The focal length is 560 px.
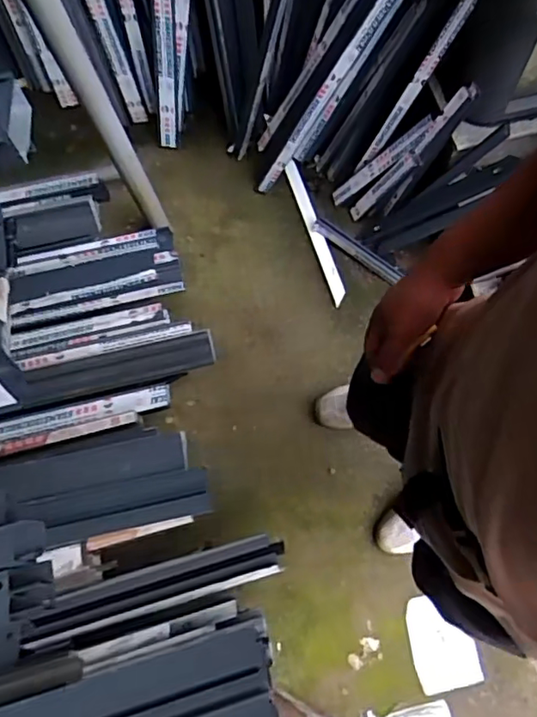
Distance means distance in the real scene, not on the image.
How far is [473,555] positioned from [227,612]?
2.837 feet

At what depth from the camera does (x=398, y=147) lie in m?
1.52

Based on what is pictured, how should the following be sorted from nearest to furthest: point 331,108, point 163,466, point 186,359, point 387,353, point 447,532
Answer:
point 447,532, point 387,353, point 163,466, point 186,359, point 331,108

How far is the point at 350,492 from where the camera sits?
4.782 ft

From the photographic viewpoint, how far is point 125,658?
3.811 ft

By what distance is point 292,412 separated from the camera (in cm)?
149.5

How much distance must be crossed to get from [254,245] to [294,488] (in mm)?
731

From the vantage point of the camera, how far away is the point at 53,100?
201.2 cm

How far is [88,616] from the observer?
127.4 centimetres

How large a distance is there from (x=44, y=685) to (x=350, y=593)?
110.2 centimetres

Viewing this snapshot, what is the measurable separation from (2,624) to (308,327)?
4.095 ft

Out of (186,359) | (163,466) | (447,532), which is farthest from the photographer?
(186,359)

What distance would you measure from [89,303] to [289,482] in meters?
0.66

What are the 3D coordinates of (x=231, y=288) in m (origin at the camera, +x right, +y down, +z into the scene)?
(-0.103, -0.209, 1.655)

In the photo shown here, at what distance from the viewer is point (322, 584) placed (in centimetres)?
140.9

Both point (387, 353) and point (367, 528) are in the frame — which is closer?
point (387, 353)

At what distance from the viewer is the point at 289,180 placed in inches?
69.59

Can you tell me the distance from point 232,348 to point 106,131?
629 mm

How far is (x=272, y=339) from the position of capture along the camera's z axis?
5.233 ft

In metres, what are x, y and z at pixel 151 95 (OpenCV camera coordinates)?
(-0.397, -0.901, 1.898)

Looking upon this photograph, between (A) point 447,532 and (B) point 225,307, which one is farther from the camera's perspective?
(B) point 225,307

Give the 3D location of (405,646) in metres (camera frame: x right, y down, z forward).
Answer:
(0.330, 0.670, 1.385)

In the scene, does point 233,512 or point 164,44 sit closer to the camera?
point 233,512
